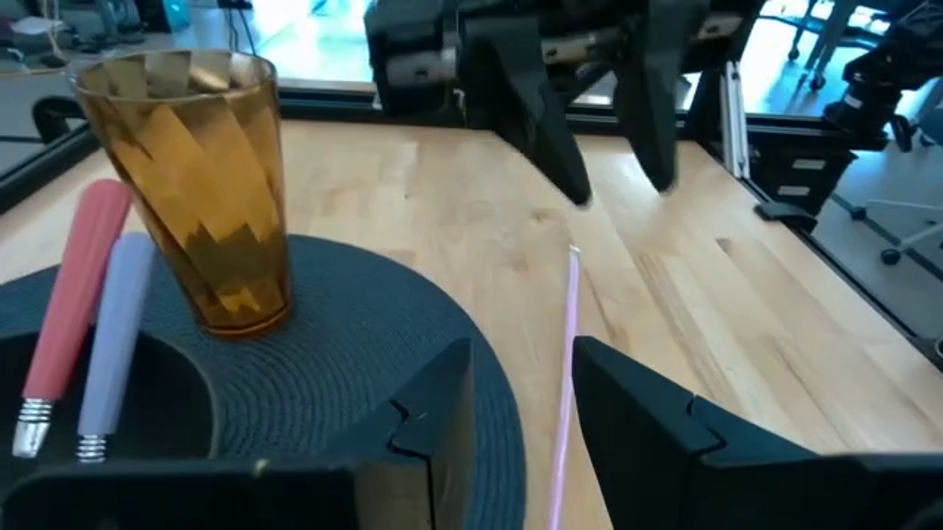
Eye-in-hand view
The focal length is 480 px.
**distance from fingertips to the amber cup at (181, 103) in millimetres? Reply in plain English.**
The fingertips are 196 millimeters from the amber cup at (181, 103).

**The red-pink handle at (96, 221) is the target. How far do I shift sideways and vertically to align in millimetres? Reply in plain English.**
That's 178 millimeters left and 4 millimeters up.

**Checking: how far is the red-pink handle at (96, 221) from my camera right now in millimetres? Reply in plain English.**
About 208 millimeters.

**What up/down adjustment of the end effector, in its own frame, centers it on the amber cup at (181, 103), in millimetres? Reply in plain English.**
In the gripper's frame, the vertical correction needed to align with the amber cup at (181, 103) is 53 millimeters up.

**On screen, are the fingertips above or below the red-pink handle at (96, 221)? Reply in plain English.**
The fingertips appear below the red-pink handle at (96, 221) in the shot.

